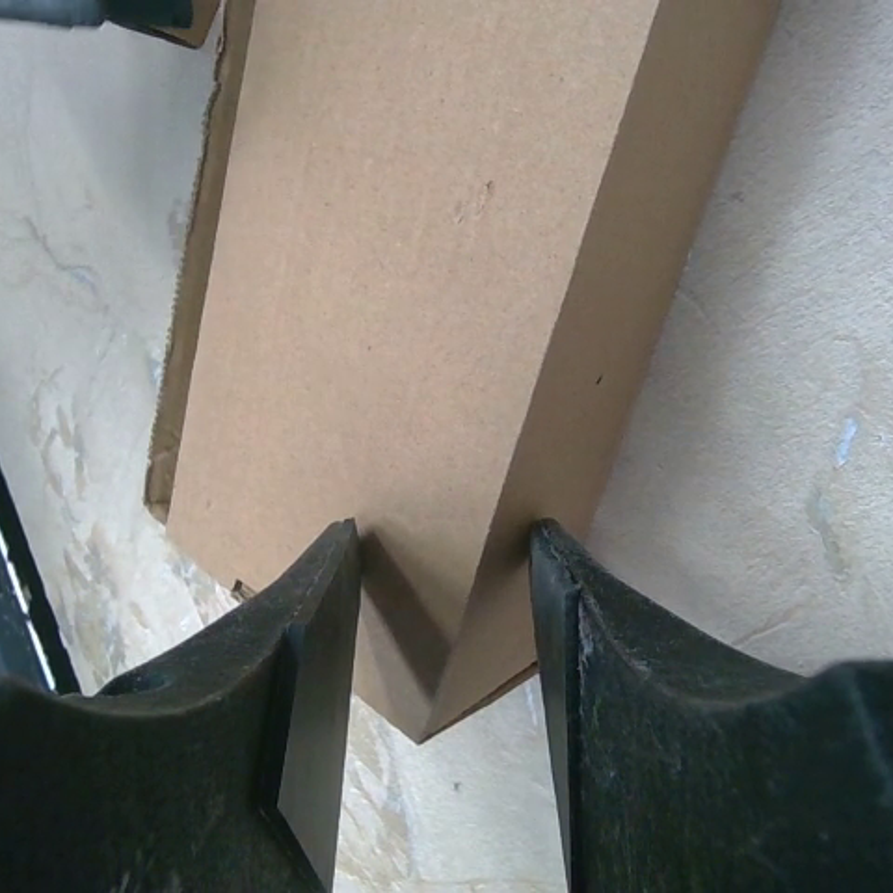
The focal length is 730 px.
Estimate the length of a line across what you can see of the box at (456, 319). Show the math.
Real size ≈ 10.7 cm
Opposite edges: (192, 224), (638, 385)
Apparent size = √((638 − 192)² + (385 − 224)²) = 474 px
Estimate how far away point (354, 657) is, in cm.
10.2
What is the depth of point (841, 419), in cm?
14.1
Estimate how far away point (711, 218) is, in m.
0.152
